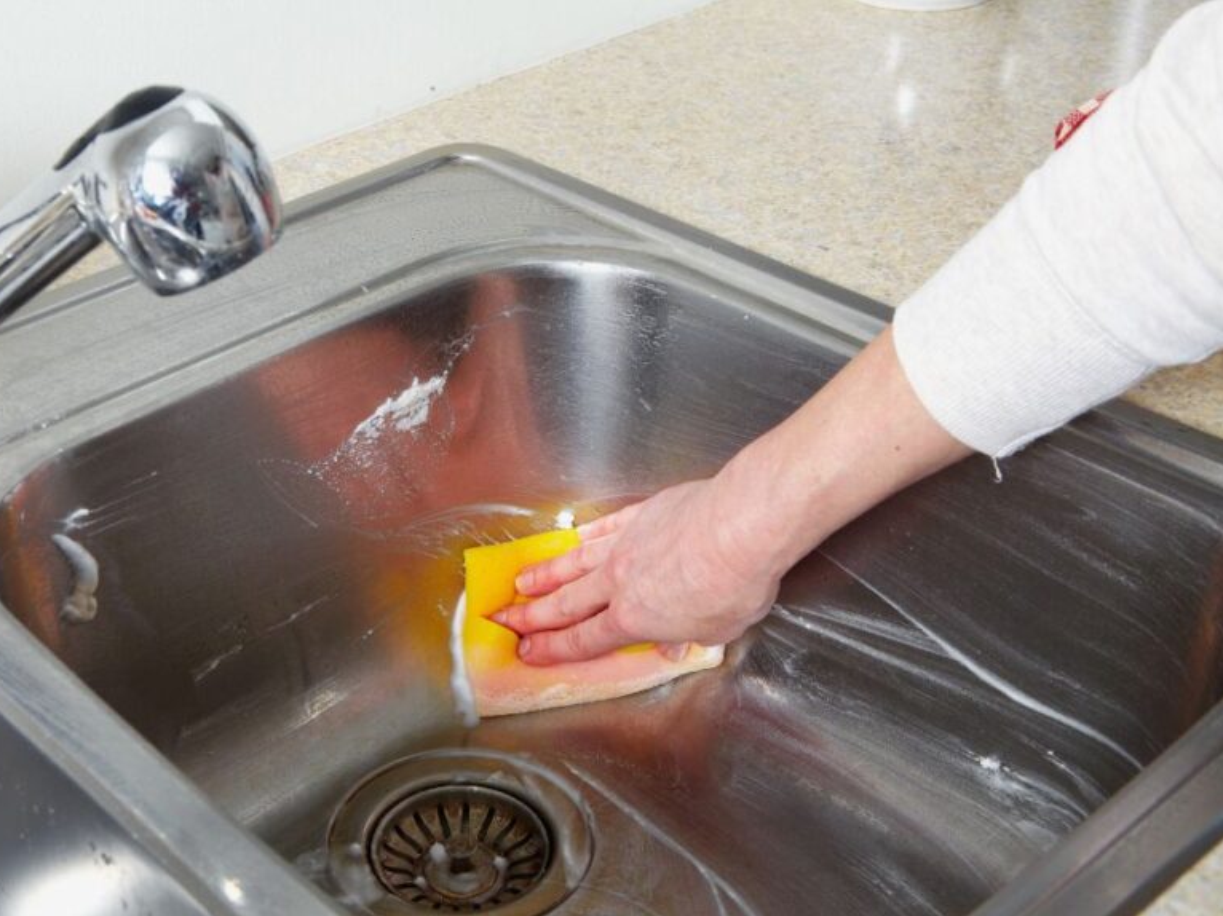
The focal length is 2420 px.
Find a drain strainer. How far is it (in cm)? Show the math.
Pixel: (460, 843)
Endpoints: (329, 846), (588, 840)
Apparent size = √((588 - 329)² + (846 - 840)²) = 259 px
Real size ≈ 11.1 cm
Distance from the camera = focal length · real size / apparent size = 2420 · 11.1 / 259 = 103.7 cm
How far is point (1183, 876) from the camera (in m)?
0.781
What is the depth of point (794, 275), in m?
1.065
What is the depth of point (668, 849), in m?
1.029
